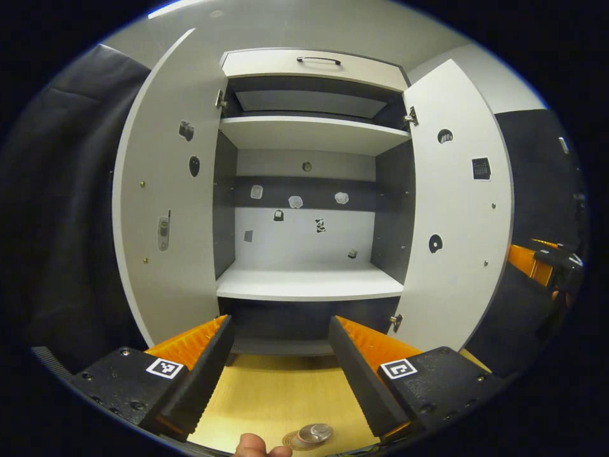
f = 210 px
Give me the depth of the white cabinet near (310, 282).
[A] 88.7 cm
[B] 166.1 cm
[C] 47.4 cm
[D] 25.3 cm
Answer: [C]
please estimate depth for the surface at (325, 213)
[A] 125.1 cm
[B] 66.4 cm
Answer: [B]
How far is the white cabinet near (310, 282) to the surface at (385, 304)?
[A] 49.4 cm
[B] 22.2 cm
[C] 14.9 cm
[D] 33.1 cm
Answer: [B]
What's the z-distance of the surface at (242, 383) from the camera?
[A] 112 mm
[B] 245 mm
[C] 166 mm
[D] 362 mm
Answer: [D]
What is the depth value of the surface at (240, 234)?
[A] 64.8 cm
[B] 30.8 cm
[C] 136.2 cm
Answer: [A]
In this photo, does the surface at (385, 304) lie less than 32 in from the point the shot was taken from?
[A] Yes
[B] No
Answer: [A]
